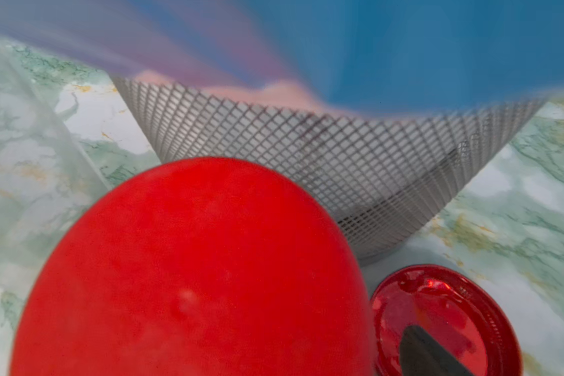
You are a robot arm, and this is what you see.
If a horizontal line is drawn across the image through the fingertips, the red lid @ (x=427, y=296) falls above it.
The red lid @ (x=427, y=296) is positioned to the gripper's right.
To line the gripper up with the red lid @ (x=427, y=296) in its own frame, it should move 9.9cm right and 5.2cm down.
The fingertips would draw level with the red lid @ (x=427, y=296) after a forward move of 6.3cm.
